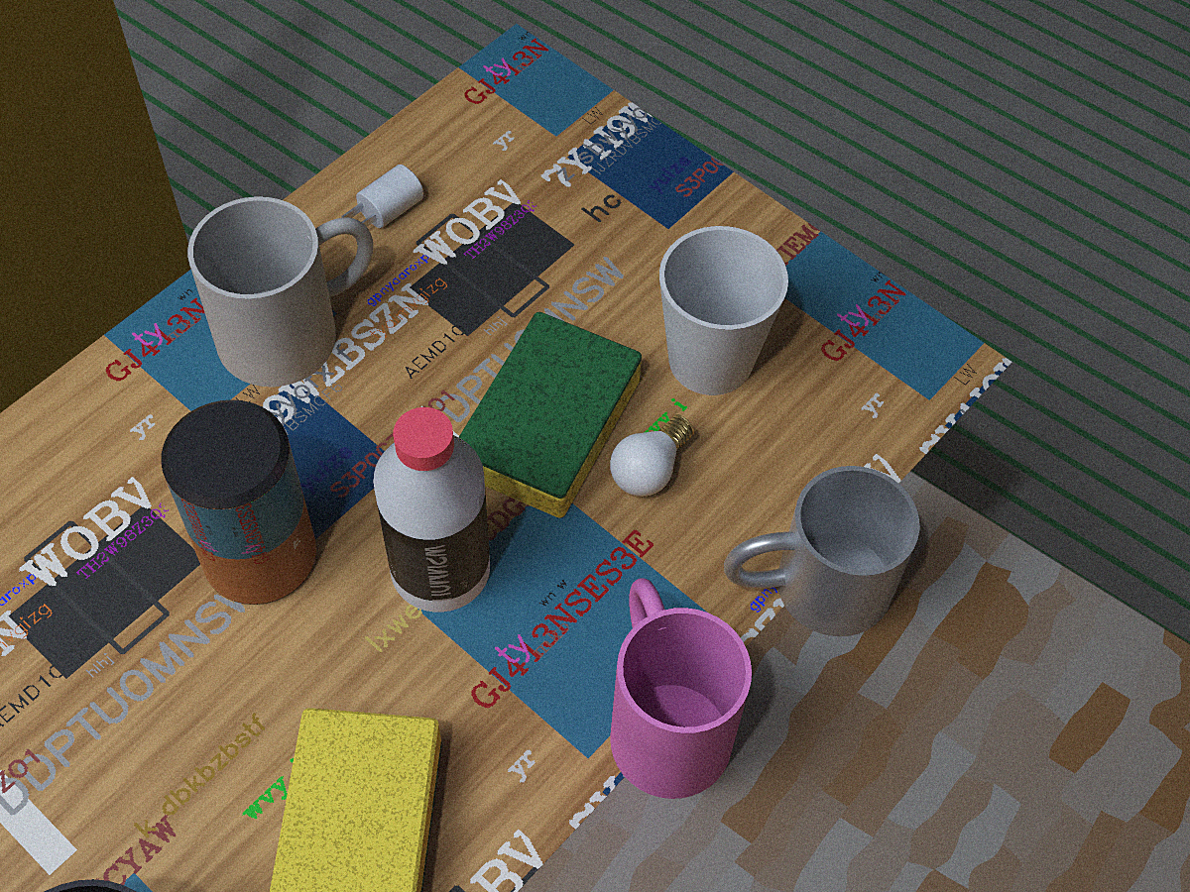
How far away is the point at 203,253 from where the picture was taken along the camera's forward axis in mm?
949

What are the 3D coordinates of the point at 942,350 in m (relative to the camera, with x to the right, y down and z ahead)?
(0.223, -0.061, 1.016)

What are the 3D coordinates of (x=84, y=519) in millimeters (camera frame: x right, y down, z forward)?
(-301, 44, 937)

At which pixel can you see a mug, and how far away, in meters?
[846,535], 0.940 meters

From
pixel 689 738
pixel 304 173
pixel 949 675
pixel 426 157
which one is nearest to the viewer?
pixel 689 738

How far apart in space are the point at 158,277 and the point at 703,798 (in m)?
0.843

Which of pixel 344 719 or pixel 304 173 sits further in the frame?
pixel 304 173

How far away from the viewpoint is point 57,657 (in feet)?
2.925

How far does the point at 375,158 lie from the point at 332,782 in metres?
0.456

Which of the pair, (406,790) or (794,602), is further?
(794,602)

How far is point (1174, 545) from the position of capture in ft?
5.524

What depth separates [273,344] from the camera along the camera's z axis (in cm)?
95.0

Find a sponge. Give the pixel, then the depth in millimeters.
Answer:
(550, 411), 948 millimeters

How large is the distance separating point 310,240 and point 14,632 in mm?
284

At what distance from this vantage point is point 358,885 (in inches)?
31.35

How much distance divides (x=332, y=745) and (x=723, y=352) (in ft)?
1.050

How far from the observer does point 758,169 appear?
1939 millimetres

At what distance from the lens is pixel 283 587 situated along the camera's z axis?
0.900 meters

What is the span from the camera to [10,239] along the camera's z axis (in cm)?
127.6
